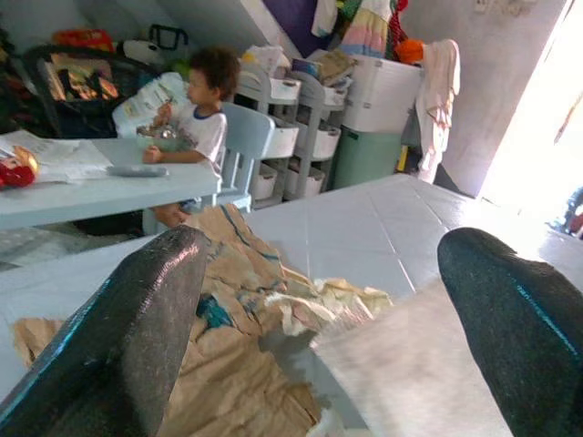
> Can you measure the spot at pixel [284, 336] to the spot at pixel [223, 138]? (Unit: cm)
120.1 cm
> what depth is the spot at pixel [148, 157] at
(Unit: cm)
122.6 cm
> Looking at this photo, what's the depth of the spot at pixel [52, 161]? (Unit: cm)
109.0 cm
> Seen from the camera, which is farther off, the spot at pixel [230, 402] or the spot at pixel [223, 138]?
the spot at pixel [223, 138]
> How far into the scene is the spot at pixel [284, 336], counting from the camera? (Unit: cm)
24.6 cm
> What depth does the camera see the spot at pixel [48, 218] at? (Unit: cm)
89.2 cm
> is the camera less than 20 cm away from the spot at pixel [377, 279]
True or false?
false
